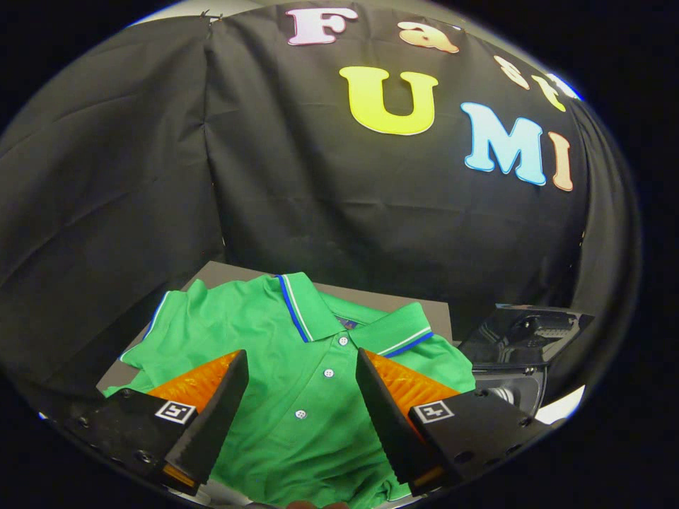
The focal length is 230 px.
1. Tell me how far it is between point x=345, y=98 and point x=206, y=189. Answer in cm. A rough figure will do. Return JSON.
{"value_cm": 59}
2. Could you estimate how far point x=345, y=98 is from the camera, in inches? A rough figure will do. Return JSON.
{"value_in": 22}
